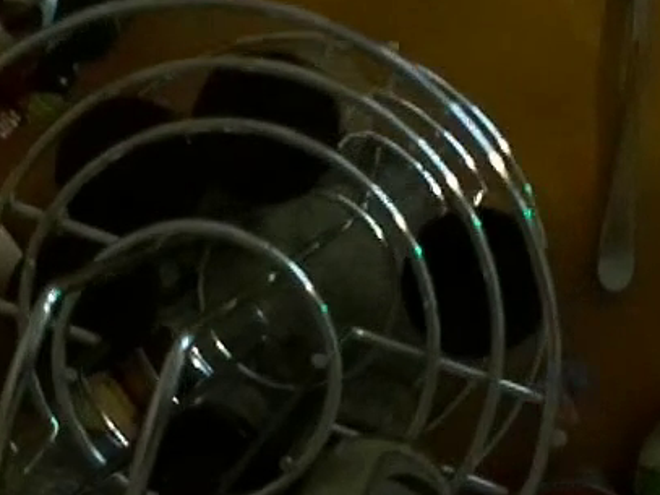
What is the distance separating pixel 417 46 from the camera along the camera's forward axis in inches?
17.68

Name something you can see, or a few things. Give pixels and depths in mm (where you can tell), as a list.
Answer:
- metal wire rack (441, 367)
- dark-capped bottle (378, 492): 272 mm
- fork (642, 0): 429 mm

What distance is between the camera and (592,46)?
440mm

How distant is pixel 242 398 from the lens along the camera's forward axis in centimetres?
31.8

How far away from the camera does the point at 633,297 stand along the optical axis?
1.476 ft

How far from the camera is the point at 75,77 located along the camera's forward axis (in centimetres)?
40.5

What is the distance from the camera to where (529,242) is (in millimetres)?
354

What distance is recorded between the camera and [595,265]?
449mm

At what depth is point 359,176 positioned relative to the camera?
31.7cm
